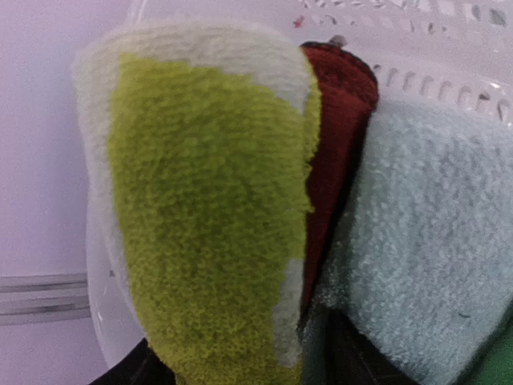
<question>To carry something from the pale teal roll near (433, 241) over to the dark red roll near (341, 120), which direction in the camera image does the arm travel, left or right?</question>
<answer>Left.</answer>
<question>Would `dist(the pale teal roll near (433, 241)) > dist(the dark red roll near (341, 120))` evaluate to true, with dist measured from the camera?</question>
<answer>No.</answer>
<question>Suppose the pale teal roll near (433, 241) was the goal and the gripper had been traveling to the left as the camera sees it. Has it overshot or stopped short?</question>
<answer>Overshot.</answer>
<question>Which way should I slide the crop box to centre the dark red roll near (341, 120), right or left?</question>
<answer>Right.</answer>
